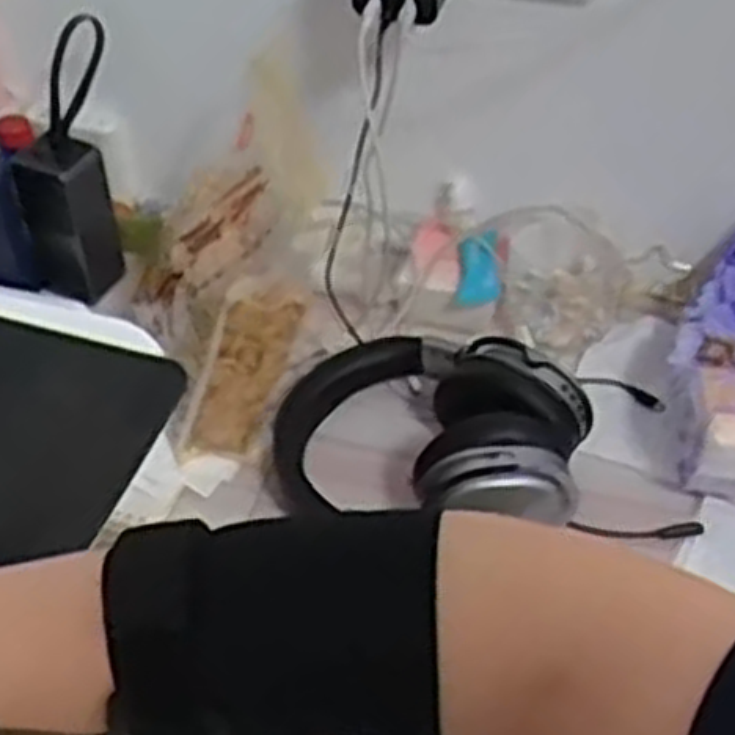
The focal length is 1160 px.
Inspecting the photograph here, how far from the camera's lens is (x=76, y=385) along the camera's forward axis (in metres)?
0.542

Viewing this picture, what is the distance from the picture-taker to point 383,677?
1.033 ft

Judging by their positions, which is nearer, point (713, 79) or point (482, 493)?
point (482, 493)

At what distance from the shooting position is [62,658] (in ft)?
1.055

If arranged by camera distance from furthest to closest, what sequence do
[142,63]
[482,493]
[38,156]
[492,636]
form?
[142,63], [38,156], [482,493], [492,636]

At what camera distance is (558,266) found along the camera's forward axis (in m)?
0.966

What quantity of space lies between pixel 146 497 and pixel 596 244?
16.28 inches

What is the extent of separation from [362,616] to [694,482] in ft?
1.814

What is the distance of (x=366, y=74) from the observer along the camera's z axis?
800 millimetres

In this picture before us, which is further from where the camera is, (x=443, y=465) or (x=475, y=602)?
(x=443, y=465)

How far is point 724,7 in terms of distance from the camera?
828 millimetres

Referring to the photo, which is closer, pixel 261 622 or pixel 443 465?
pixel 261 622

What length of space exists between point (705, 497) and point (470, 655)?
21.56 inches

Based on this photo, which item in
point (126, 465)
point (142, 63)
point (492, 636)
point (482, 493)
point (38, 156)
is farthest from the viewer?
point (142, 63)

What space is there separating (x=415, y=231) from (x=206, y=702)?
0.695m

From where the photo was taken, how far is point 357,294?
3.147 feet

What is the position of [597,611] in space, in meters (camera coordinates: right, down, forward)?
(0.062, 0.066, 0.308)

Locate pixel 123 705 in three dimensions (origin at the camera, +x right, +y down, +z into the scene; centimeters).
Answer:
(-6.8, 9.5, 32.4)

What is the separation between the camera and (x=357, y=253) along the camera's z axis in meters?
0.972

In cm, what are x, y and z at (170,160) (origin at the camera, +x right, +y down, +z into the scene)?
(-18.2, -19.1, 110.1)

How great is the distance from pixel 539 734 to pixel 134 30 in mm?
867

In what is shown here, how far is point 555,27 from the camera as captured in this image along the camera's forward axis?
868mm

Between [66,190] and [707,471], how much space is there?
0.518m
